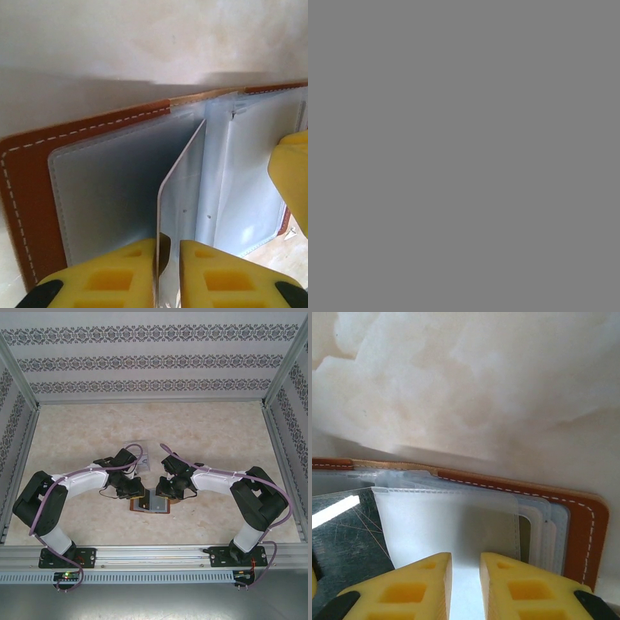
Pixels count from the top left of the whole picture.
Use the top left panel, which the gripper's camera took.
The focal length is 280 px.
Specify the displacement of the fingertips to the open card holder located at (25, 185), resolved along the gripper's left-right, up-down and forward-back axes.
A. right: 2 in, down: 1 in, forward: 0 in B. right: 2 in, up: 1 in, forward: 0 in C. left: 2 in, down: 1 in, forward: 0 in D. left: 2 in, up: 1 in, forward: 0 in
D. left: 2 in, up: 1 in, forward: 0 in

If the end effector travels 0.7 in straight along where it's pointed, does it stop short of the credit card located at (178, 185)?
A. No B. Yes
B. Yes

